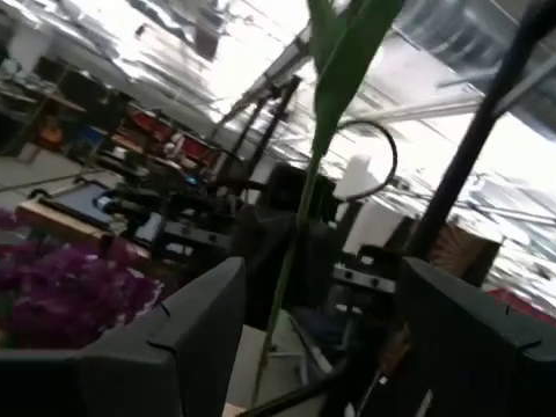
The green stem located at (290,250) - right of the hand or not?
no
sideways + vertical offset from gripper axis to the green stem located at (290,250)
left: 1 cm; down: 3 cm
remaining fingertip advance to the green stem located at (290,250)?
about 8 cm
